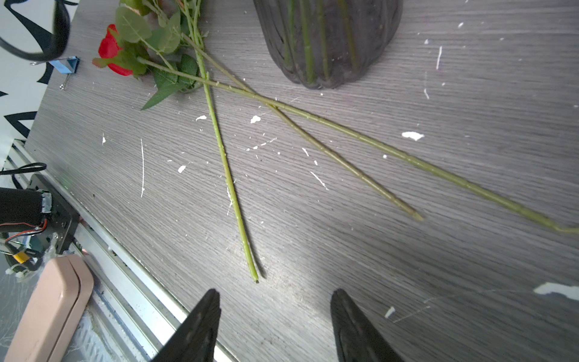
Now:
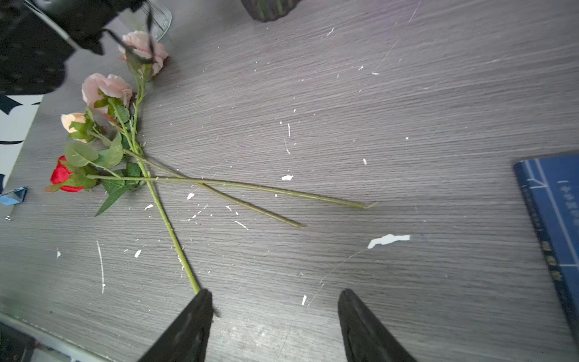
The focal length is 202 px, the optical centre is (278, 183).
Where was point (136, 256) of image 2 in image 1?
[179, 171]
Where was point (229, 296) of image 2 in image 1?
[283, 261]
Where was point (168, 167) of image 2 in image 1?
[232, 73]
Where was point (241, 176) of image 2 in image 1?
[333, 112]
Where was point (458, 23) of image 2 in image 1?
out of view
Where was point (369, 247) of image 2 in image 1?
[537, 291]
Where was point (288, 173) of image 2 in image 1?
[416, 129]
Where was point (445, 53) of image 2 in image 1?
out of view
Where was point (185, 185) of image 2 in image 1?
[250, 104]
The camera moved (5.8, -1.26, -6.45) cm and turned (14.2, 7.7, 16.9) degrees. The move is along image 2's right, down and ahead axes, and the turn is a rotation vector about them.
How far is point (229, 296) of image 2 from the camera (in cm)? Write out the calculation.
Match in image 1: (283, 261)
Lens distortion: small, but non-square pixels can throw off triangulation
Estimated depth ≈ 21.4 cm
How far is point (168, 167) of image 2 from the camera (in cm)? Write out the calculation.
Match in image 1: (232, 73)
Lens distortion: small, but non-square pixels can throw off triangulation
Estimated depth ≈ 30.2 cm
